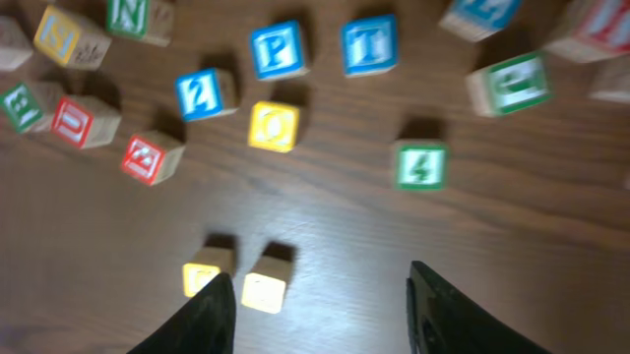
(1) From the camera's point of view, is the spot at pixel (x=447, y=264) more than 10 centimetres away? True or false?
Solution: true
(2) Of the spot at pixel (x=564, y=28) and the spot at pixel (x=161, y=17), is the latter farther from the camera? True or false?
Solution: true
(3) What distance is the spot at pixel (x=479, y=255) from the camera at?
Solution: It's roughly 24.6 centimetres from the lens.
